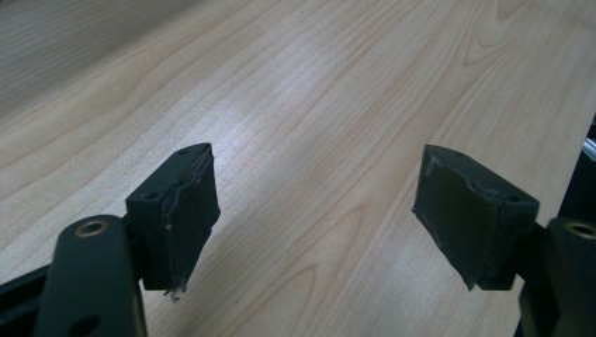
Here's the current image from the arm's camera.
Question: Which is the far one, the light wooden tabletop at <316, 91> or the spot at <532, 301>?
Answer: The light wooden tabletop at <316, 91> sits farther back.

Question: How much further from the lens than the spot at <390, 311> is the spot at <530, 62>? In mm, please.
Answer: Something like 92mm.

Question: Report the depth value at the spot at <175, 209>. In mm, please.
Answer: 74mm or so.

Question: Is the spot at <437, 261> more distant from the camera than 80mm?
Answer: Yes

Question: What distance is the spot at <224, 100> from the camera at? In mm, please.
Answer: Roughly 162mm.

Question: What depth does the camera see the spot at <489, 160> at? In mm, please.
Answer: Depth: 190mm.

